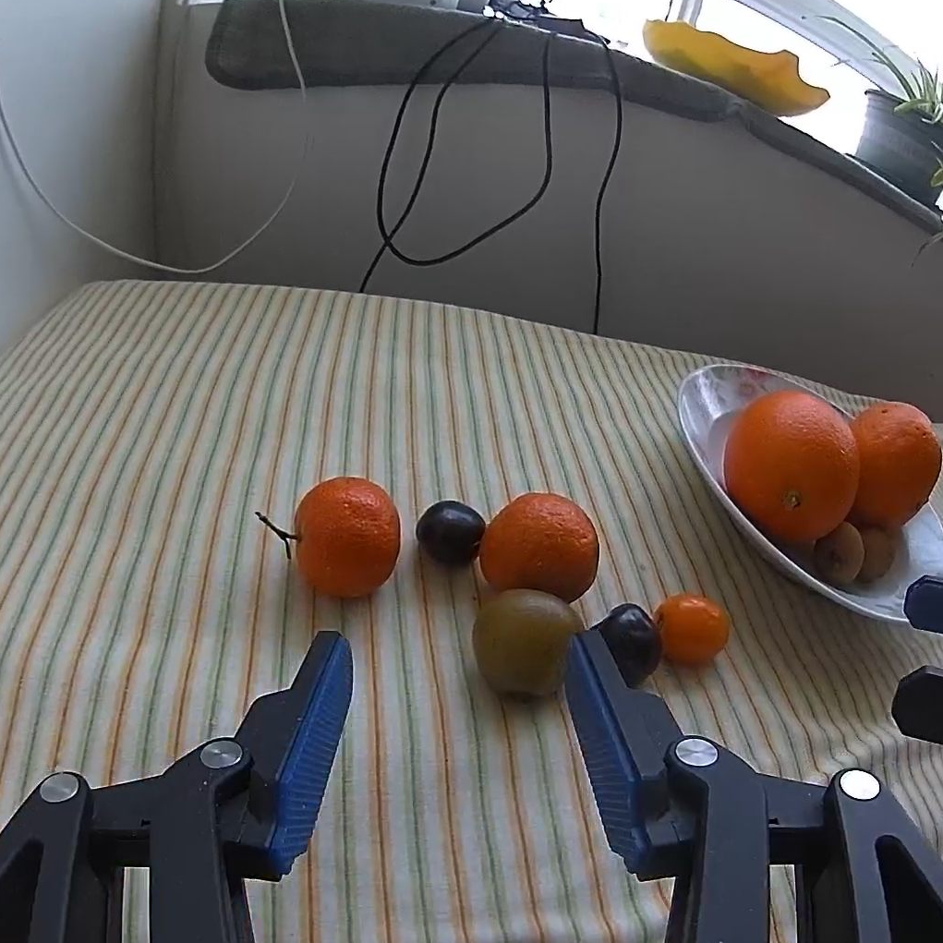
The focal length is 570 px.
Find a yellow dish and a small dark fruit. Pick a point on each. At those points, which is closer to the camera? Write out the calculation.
Yellow dish: pixel (765, 78), depth ~ 32.8 cm
Small dark fruit: pixel (452, 528), depth ~ 18.8 cm
Compare the depths: 18.8 < 32.8
Answer: small dark fruit
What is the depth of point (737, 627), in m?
0.199
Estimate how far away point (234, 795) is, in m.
0.071
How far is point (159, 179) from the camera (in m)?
0.371
